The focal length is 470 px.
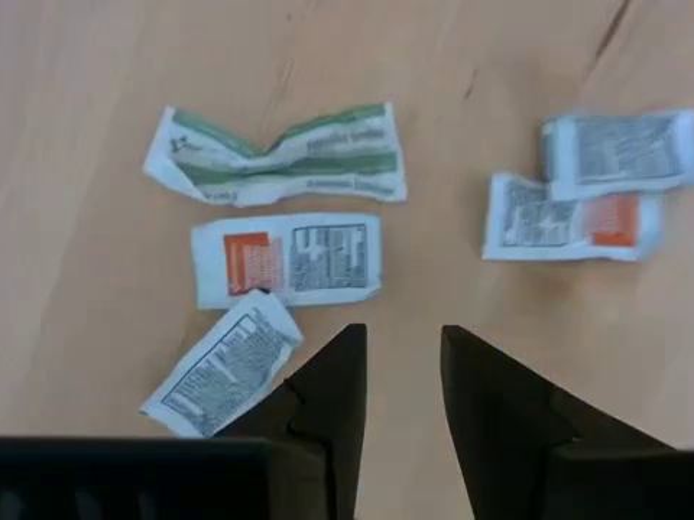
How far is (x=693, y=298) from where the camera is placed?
0.535 ft

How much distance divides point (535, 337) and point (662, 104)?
0.089 meters

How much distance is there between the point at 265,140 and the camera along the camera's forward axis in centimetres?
14.7

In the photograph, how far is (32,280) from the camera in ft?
0.481

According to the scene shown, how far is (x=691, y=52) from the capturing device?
0.509 ft

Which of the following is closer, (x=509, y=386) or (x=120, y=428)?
(x=509, y=386)

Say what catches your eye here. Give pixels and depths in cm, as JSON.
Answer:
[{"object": "unsorted packets", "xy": [288, 260], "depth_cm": 15.0}]

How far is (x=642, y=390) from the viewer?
0.541 feet

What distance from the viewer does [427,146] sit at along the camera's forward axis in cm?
15.1

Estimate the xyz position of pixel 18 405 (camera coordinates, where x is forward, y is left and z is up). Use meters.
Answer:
(0.150, 0.107, -0.047)

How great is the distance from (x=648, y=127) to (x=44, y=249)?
0.200 m

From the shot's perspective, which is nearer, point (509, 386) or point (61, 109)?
point (509, 386)

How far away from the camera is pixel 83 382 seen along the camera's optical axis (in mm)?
150

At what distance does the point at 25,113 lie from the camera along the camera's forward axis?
14.2 centimetres

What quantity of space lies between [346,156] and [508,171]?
53mm

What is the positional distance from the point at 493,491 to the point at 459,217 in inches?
3.89

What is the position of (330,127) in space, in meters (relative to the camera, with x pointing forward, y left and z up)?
(0.145, 0.005, 0.041)
